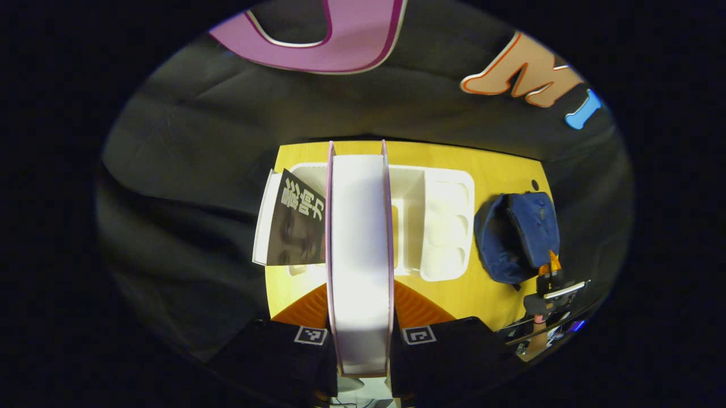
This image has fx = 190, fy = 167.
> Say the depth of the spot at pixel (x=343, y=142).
52.4 cm
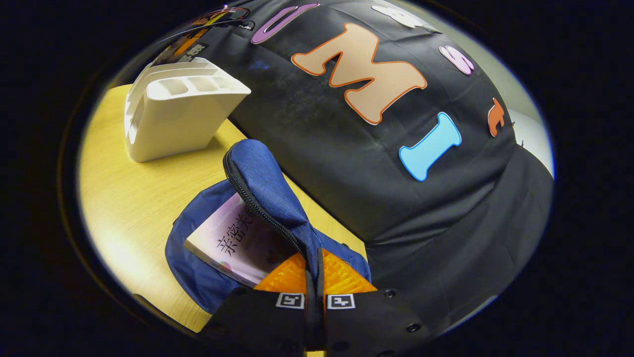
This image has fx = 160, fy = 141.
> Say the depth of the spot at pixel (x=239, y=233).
15.0 cm
